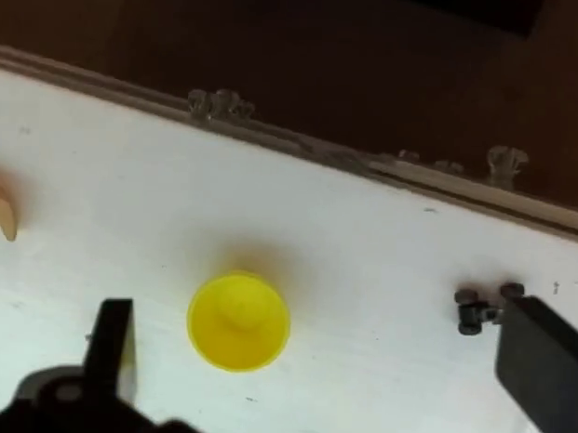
[request] In this image, is the yellow cup at [239, 319] narrower than 80 mm? Reply YES or NO.
[reply] YES
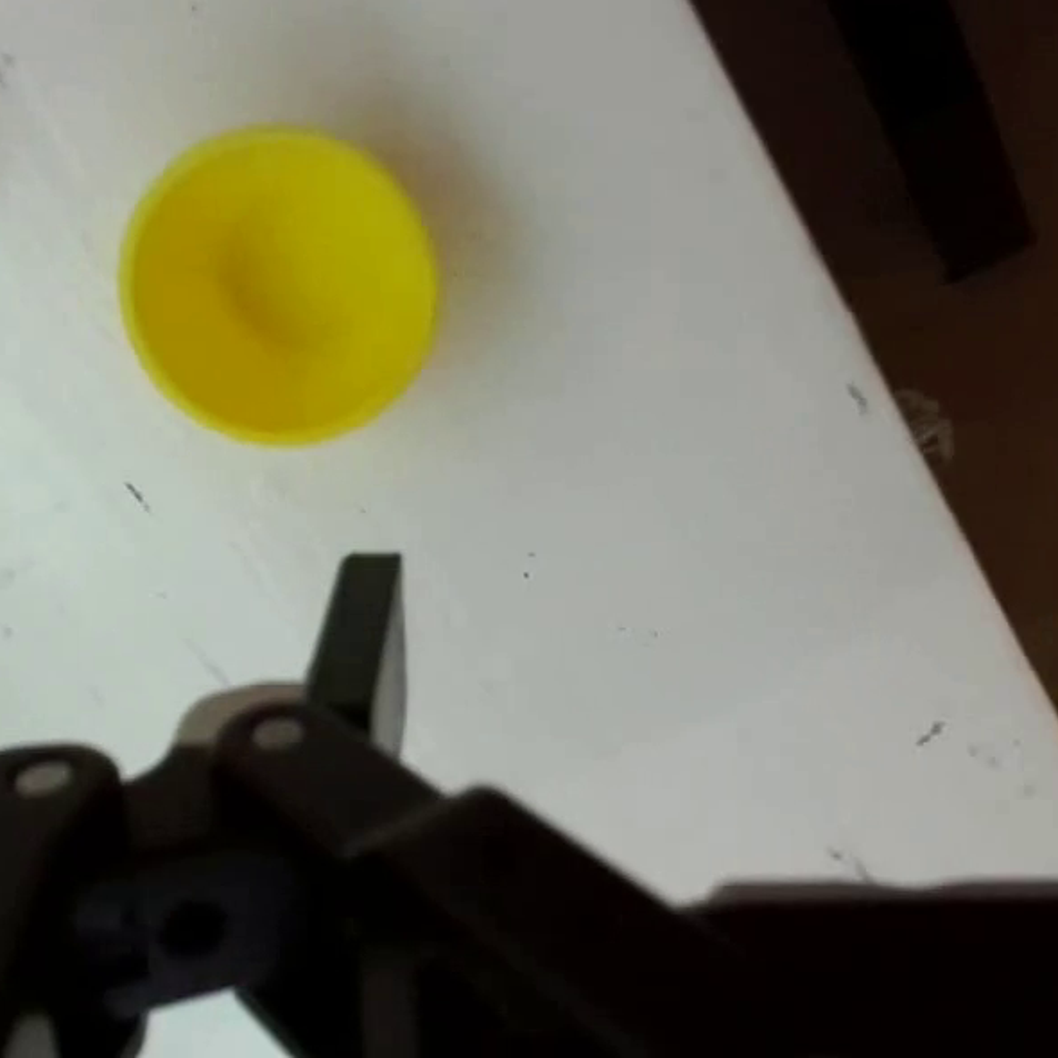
[request] In this image, is the small yellow cup narrower than 140 mm? Reply YES or NO.
[reply] YES
